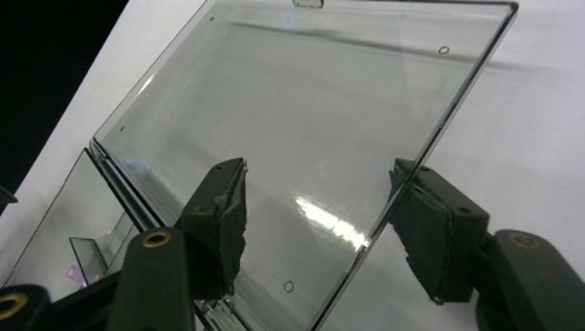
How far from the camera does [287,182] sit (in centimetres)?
13.4

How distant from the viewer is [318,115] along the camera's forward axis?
0.460 feet

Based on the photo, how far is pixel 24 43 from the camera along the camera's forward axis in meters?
0.503

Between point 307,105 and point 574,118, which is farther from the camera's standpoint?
point 307,105

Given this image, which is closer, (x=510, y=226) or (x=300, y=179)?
(x=510, y=226)

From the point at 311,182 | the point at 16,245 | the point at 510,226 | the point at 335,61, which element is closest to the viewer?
the point at 510,226

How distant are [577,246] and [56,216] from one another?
0.251 metres

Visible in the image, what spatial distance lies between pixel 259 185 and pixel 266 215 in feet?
0.061

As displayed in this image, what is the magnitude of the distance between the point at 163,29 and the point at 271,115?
193mm

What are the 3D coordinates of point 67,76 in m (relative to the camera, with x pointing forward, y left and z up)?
(0.552, 0.405, 0.161)

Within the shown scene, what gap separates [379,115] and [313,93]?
45 mm

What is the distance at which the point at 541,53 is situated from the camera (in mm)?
105

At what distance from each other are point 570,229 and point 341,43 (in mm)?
115

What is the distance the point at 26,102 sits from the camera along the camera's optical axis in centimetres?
54.6

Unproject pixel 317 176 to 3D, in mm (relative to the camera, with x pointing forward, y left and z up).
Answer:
(123, -10, -4)

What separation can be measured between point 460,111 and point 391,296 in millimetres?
67

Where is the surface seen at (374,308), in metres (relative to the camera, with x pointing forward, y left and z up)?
(0.108, -0.029, -0.051)

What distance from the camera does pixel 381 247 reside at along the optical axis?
0.336ft

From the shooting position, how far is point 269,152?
0.154 metres

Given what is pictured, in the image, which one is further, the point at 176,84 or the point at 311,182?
the point at 176,84

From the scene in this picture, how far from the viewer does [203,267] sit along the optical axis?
0.229 ft

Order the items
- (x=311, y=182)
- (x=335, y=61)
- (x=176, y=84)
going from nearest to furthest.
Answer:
(x=311, y=182)
(x=335, y=61)
(x=176, y=84)

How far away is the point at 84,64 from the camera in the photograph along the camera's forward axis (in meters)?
0.551
